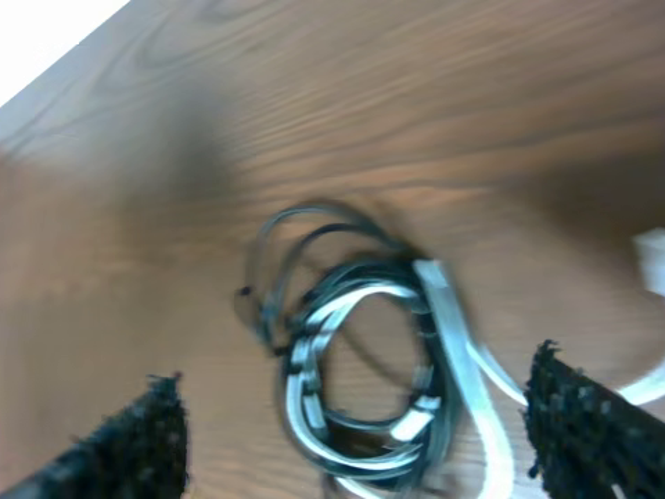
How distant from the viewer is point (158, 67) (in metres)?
0.467

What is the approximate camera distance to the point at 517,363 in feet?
0.703

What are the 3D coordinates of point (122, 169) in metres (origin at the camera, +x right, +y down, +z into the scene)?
(-0.217, -0.083, 0.468)

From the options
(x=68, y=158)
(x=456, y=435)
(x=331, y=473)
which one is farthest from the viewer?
(x=68, y=158)

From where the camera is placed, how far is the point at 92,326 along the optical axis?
1.449 feet

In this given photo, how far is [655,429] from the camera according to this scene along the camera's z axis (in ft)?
0.212

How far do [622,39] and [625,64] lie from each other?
14 millimetres

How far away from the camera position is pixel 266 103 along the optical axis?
358 millimetres

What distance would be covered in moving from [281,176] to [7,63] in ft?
1.930

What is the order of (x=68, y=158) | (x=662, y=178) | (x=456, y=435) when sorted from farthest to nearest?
1. (x=68, y=158)
2. (x=456, y=435)
3. (x=662, y=178)

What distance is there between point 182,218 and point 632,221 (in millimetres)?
328

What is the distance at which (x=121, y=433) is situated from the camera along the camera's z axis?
0.242 ft

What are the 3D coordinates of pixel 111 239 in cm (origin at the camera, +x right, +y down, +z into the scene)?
(-22.1, -1.0, 45.4)

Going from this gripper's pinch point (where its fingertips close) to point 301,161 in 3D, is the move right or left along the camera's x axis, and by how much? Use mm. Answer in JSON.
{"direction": "left", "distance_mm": 24}

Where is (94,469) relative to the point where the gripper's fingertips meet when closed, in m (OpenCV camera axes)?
(-0.036, -0.002, -0.029)

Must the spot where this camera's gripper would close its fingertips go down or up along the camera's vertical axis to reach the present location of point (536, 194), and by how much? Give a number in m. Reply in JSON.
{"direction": "up", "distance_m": 0.062}

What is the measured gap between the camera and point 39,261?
53.8 cm

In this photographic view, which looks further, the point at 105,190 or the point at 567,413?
the point at 105,190

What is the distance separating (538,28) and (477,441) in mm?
219

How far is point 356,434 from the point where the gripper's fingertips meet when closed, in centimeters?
17.6

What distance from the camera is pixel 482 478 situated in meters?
0.213

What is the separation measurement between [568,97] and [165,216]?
0.330 metres

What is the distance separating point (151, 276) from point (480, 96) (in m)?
0.305

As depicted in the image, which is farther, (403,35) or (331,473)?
(403,35)

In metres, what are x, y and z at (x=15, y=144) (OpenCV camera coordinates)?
(-0.465, -0.154, 0.663)

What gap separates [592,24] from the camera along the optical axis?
225mm

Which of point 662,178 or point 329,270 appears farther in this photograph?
point 329,270
